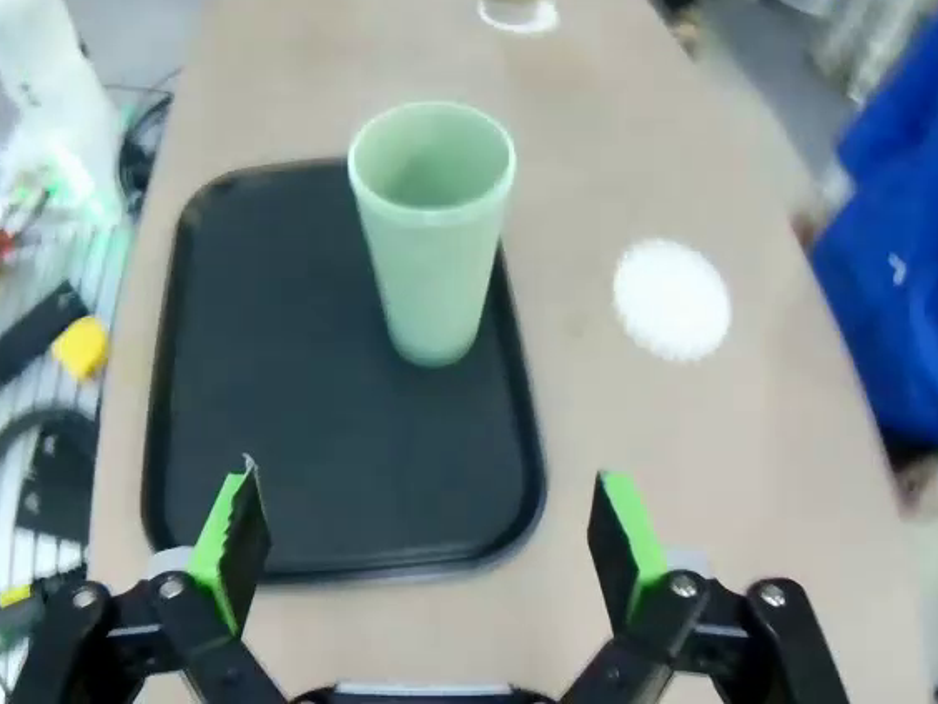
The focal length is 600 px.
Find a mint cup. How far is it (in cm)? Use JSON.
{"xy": [433, 228], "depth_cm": 28.6}
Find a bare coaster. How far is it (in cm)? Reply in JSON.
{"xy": [674, 298], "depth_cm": 44.7}
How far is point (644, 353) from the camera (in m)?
0.42
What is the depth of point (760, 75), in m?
1.99
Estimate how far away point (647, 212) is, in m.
0.49
